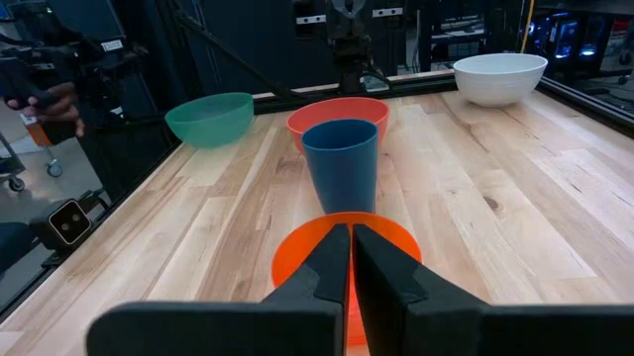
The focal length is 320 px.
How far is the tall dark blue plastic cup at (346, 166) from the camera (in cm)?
32.0
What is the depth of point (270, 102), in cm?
77.9
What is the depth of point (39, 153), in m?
3.517
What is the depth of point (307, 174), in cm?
47.5
